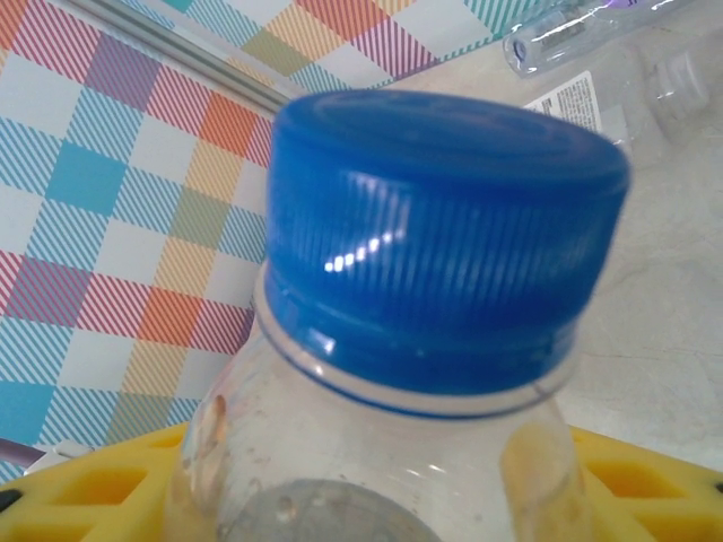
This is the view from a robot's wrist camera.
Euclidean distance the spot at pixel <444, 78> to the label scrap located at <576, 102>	24 cm
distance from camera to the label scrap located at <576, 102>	33 cm
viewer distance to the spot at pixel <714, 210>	29 cm
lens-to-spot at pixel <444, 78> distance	54 cm
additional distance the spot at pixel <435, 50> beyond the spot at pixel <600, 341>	24 cm
